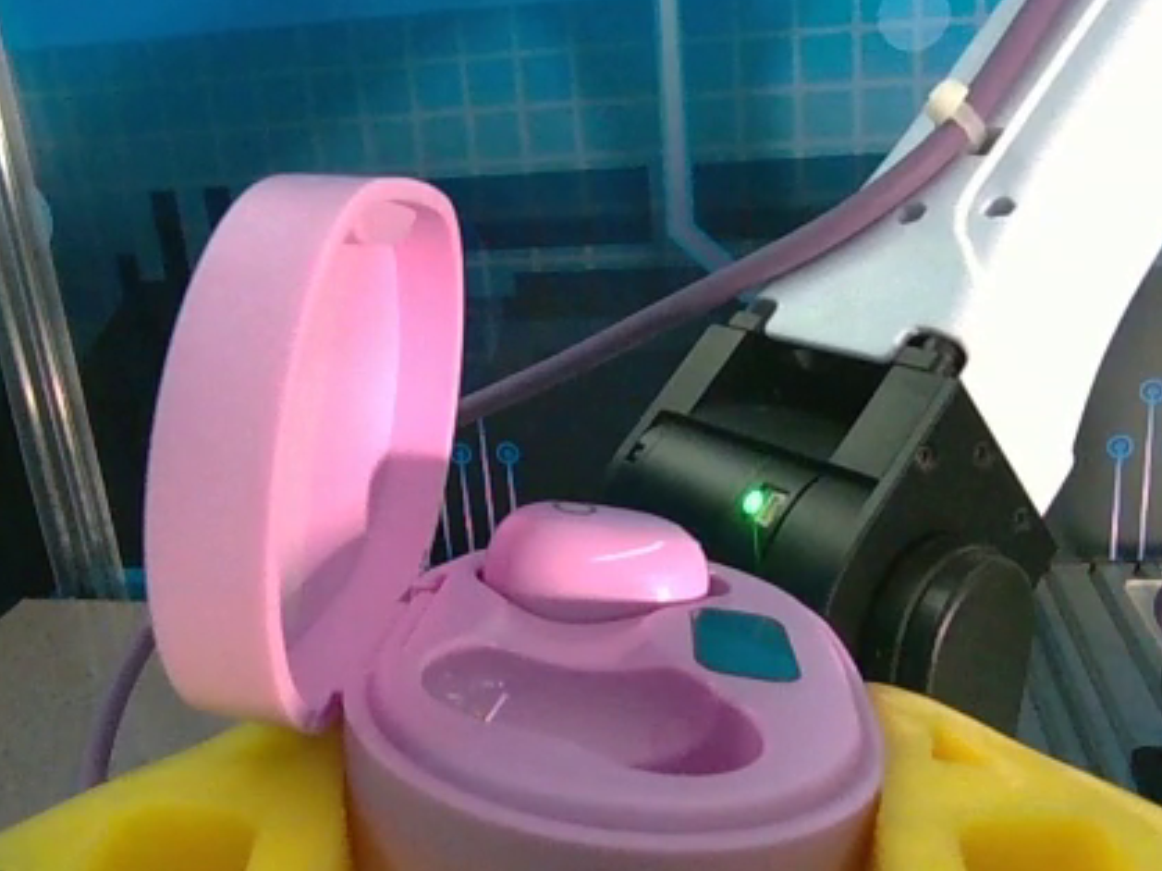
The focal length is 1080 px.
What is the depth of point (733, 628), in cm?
8.9
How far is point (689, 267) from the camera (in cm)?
73.7
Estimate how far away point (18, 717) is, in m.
0.678
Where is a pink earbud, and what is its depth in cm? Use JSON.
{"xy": [575, 564], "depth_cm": 8.9}
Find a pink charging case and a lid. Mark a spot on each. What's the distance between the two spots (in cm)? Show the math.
Pink charging case: pixel (617, 753), depth ≈ 7.9 cm
Lid: pixel (253, 484), depth ≈ 7.3 cm
Offset in the image plane ≈ 3.2 cm
Depth offset = 7.9 − 7.3 = 0.6 cm
Straight-line distance = √(offset in the image plane² + depth offset²) = √(3.2² + 0.6²) = 3.3 cm
